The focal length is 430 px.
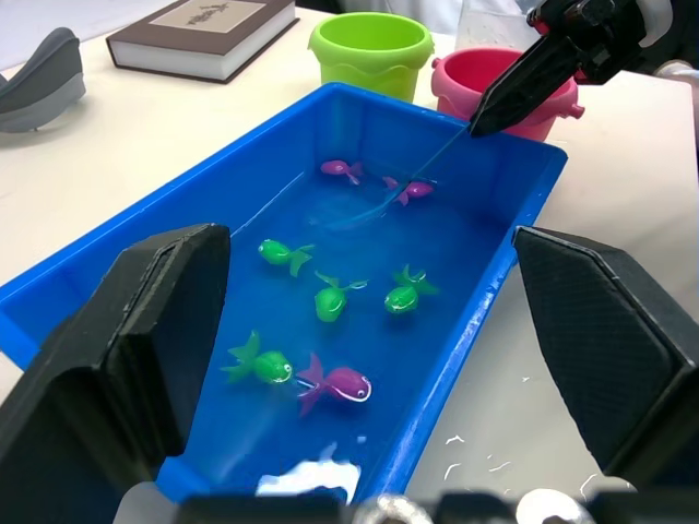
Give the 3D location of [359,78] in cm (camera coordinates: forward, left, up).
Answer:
(35.3, -1.2, 15.0)

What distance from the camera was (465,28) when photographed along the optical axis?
0.42 m

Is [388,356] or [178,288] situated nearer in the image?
[178,288]

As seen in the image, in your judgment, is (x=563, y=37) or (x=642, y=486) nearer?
(x=642, y=486)

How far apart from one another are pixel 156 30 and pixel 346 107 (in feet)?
1.21

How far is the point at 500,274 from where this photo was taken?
199 mm

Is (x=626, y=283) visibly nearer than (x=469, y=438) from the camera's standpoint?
Yes

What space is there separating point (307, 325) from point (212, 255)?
17.1 cm

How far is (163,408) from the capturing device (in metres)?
0.06

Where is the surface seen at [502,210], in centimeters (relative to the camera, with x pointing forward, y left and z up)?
(29.6, -10.9, 3.5)

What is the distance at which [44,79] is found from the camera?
15.48 inches

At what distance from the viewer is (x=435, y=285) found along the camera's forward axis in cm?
27.0

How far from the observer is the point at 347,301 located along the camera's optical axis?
0.862 ft

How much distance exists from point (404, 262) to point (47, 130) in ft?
1.31

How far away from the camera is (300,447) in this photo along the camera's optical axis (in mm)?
199

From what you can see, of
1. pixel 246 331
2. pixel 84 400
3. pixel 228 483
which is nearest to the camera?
pixel 84 400

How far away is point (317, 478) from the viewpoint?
0.19 meters

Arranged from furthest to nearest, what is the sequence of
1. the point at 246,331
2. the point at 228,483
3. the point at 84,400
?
1. the point at 246,331
2. the point at 228,483
3. the point at 84,400

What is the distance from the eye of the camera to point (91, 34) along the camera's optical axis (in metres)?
0.61

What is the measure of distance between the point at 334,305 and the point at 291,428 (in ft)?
0.24

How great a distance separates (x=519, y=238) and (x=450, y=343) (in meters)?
0.09

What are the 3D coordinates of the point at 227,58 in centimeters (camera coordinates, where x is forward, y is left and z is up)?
(50.6, 14.0, 23.9)
